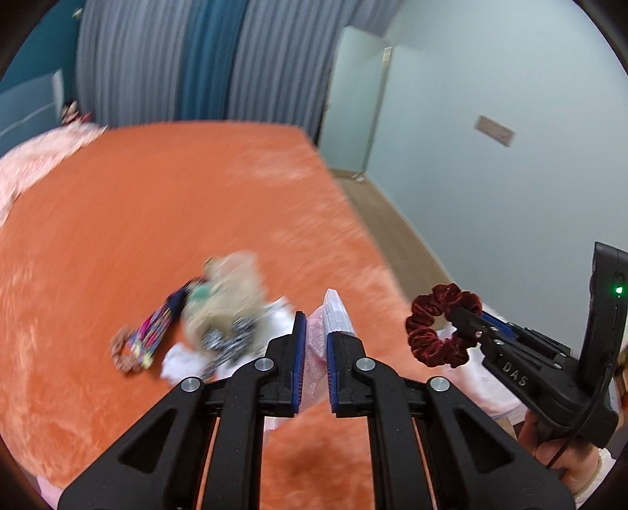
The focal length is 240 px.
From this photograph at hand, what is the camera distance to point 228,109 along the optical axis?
61.64 inches

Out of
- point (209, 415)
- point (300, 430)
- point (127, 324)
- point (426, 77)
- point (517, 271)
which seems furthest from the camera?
point (426, 77)

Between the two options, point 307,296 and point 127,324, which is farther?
point 307,296

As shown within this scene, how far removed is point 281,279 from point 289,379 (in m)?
0.365

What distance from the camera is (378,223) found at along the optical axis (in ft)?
5.487

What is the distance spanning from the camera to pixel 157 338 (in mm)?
259

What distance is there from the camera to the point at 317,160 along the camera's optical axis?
0.976m

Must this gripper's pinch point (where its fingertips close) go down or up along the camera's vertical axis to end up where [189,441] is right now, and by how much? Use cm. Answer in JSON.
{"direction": "down", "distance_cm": 1.8}

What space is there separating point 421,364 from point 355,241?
0.324 metres

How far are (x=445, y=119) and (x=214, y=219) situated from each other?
1471 millimetres

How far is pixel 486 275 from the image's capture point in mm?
1018

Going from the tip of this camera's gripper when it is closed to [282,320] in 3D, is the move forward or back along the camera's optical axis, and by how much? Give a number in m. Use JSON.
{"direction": "forward", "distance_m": 0.202}

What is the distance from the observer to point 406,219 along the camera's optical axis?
1.653m

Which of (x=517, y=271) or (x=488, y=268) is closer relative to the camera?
(x=517, y=271)

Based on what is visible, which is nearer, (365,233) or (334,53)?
(365,233)

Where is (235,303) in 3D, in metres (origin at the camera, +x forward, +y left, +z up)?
(0.293, 0.101, -0.061)

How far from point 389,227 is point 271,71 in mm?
1522

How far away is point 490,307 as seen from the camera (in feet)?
3.220

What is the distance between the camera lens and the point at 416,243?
152.4 cm

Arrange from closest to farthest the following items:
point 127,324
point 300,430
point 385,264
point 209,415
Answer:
point 209,415, point 300,430, point 127,324, point 385,264

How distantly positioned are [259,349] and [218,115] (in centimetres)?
190.4

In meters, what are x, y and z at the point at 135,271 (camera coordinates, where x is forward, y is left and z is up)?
(0.363, 0.338, -0.030)

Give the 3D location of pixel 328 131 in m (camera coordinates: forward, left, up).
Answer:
(1.928, -0.115, 1.093)

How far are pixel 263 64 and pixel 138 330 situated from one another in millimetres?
1947

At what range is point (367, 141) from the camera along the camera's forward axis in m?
2.062

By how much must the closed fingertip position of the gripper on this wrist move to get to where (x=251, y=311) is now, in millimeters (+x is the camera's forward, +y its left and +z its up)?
(170, 83, -38)

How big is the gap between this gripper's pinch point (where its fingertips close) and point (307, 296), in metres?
0.293
